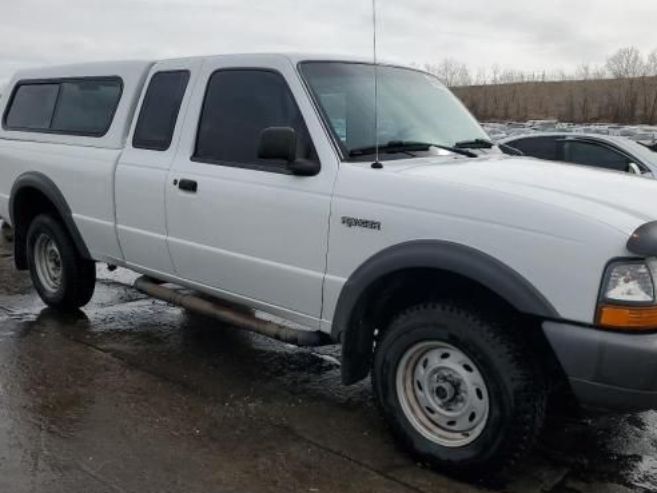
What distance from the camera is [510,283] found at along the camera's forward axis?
286 centimetres

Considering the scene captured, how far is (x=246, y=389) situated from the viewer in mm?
4390

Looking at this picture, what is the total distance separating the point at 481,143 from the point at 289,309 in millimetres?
1664

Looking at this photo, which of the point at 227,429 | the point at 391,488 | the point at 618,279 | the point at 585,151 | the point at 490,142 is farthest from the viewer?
the point at 585,151

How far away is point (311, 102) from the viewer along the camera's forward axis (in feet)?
12.3

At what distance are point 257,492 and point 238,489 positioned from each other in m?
0.09

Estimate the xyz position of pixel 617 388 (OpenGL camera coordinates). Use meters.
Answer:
(1.16, -0.57, -2.70)

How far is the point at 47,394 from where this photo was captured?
4275mm

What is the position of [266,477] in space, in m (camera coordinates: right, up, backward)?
(-0.30, -1.13, -3.29)

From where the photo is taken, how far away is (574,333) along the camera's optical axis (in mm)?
2727

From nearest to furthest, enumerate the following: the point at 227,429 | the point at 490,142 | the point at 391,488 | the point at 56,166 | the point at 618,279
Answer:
the point at 618,279, the point at 391,488, the point at 227,429, the point at 490,142, the point at 56,166

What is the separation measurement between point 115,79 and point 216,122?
1.30m

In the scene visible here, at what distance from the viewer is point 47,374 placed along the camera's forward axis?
460cm

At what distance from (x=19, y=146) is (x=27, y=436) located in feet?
10.1

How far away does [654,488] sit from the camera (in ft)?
10.7

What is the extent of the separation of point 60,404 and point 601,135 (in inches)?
306

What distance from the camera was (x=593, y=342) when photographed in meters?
2.68

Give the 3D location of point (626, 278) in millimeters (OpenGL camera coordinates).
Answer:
(1180, -127, -2660)

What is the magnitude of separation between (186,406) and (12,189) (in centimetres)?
302

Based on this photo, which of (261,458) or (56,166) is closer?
(261,458)

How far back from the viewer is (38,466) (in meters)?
3.38

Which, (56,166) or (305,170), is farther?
(56,166)

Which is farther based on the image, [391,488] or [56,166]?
[56,166]
